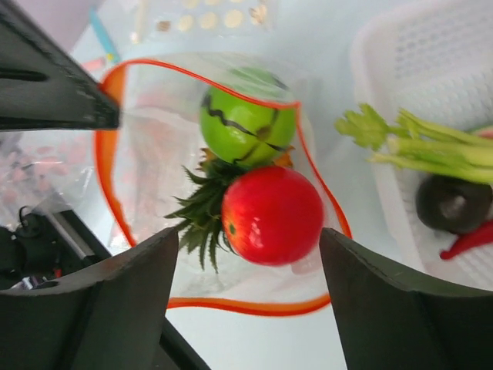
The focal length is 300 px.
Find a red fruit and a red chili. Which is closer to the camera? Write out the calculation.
Red fruit: pixel (273, 215), depth ≈ 21.7 cm
Red chili: pixel (471, 238), depth ≈ 29.8 cm
Compare the depths: 21.7 < 29.8
Closer: red fruit
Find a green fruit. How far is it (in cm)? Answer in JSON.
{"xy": [246, 126], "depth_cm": 22.7}
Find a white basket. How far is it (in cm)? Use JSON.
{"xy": [462, 45], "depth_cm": 31.4}
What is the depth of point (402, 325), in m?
0.074
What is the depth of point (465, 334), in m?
0.054
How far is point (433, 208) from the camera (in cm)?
29.8
